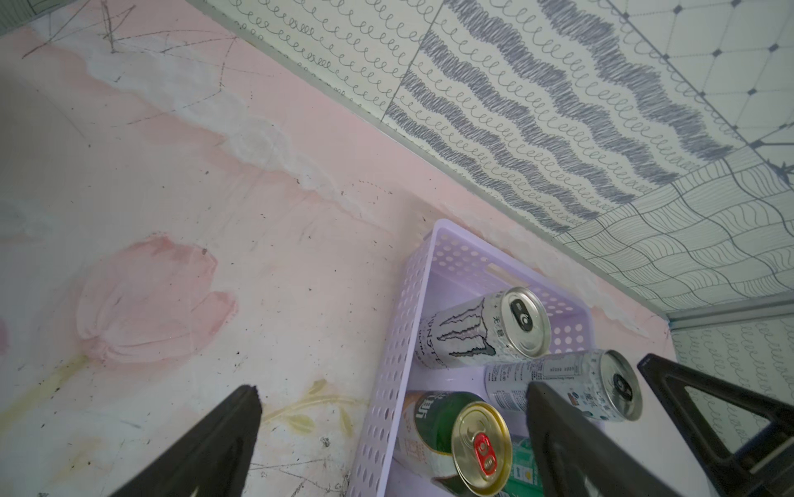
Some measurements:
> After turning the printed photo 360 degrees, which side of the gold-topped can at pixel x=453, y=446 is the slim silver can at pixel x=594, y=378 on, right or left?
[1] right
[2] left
[1]
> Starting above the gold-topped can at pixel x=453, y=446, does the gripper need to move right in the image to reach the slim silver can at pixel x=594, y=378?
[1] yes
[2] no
[1]
